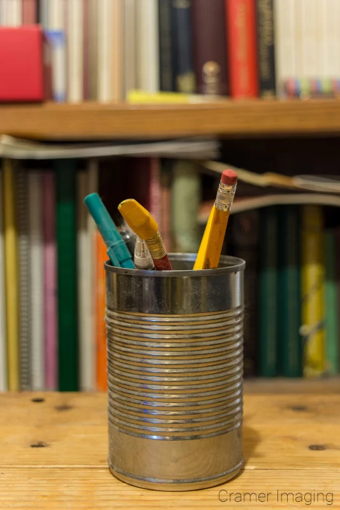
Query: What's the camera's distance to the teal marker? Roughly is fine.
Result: 48 cm
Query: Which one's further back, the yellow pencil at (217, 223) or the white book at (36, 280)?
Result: The white book
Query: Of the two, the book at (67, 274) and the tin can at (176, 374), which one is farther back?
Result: The book
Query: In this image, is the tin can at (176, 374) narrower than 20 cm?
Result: Yep
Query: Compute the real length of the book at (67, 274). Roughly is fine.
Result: 21 cm
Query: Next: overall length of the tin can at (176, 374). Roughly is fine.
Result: 12 cm
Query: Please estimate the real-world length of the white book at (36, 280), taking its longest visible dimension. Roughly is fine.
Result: 20 cm
